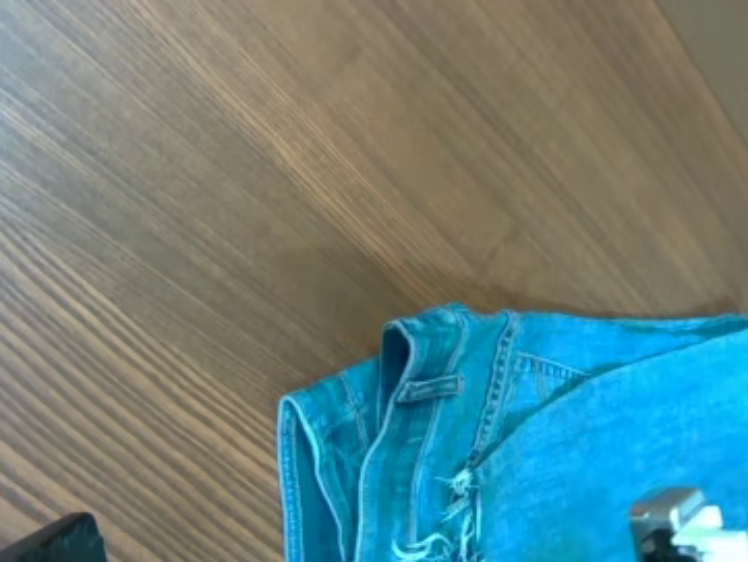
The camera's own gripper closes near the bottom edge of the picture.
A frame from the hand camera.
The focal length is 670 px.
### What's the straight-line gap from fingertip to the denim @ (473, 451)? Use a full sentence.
From the end effector fingertips to the denim @ (473, 451) it is 361mm.

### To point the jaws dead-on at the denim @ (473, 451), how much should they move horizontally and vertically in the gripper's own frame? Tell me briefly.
Move 25mm to the right and 210mm down.

